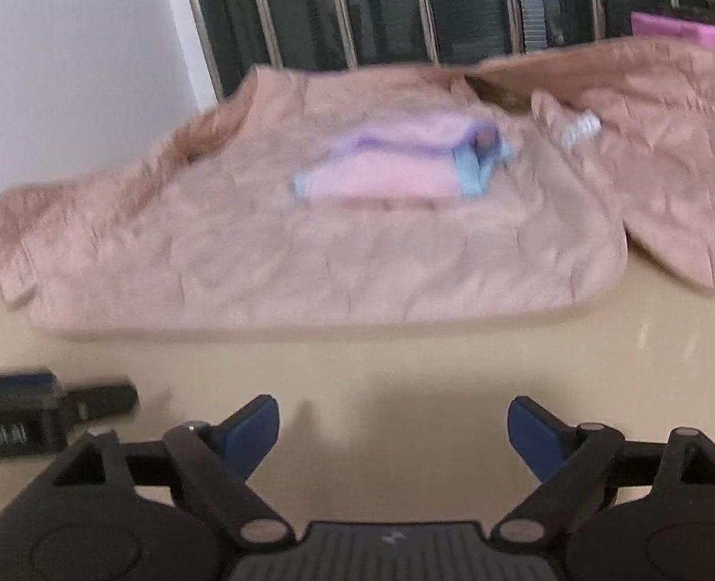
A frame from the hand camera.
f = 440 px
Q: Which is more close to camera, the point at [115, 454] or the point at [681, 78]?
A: point at [115, 454]
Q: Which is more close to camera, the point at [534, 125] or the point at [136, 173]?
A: point at [534, 125]
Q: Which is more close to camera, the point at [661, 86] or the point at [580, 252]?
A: point at [580, 252]
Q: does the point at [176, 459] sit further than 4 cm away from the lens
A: yes
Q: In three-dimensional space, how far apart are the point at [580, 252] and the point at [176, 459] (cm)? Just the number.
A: 22.7
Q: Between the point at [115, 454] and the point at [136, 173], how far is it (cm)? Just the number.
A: 52.1
